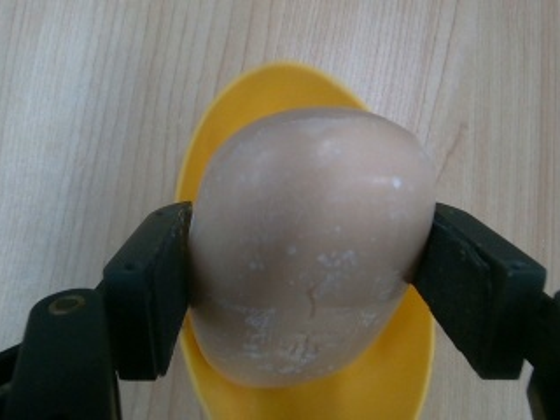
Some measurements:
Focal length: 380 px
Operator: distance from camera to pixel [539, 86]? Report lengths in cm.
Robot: 19.5 centimeters
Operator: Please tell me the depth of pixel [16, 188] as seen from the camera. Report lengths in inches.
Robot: 6.2 inches
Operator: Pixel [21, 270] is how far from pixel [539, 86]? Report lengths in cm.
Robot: 25.8 centimeters
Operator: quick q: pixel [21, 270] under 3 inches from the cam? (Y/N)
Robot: N
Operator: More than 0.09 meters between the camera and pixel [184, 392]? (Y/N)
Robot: Y
